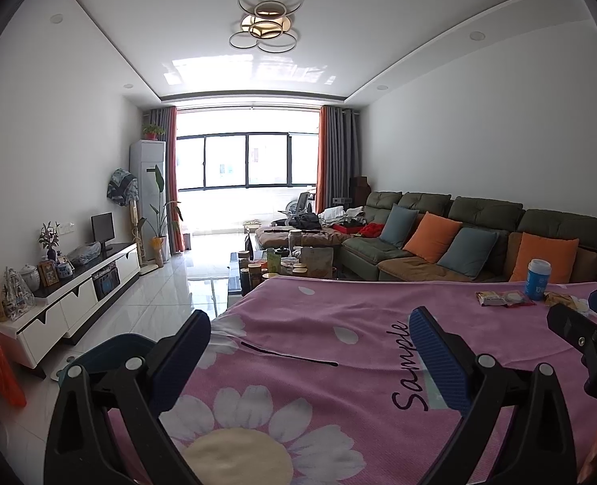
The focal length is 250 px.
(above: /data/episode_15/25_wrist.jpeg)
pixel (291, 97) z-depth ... 3.31 m.
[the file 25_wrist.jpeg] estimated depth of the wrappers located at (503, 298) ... 0.32 m.
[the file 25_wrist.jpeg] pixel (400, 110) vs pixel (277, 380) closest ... Pixel (277, 380).
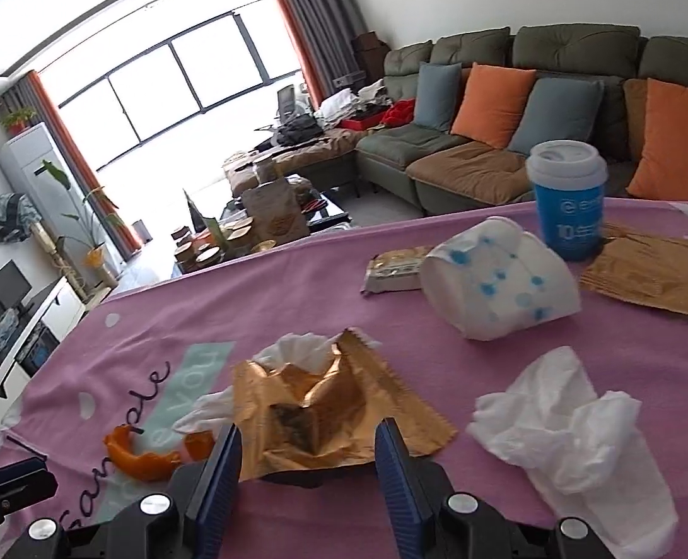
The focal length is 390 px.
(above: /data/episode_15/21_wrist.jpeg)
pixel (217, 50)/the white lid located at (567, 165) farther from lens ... Pixel (217, 50).
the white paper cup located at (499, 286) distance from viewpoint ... 0.21 m.
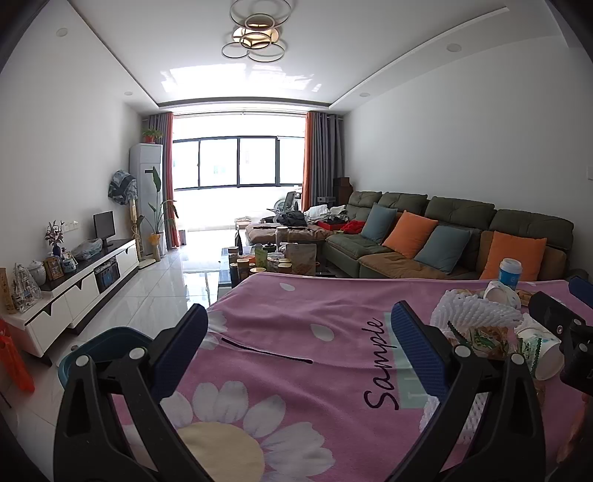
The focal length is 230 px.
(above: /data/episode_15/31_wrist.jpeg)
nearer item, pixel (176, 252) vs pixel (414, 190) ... Pixel (414, 190).
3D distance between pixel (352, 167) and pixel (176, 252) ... 3.24 m.
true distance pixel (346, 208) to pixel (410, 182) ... 1.11 m.
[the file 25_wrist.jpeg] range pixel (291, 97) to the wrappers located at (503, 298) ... 3.81 m.
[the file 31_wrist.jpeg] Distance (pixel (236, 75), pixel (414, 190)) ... 2.62 m.
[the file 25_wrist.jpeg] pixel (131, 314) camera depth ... 1.70 m.
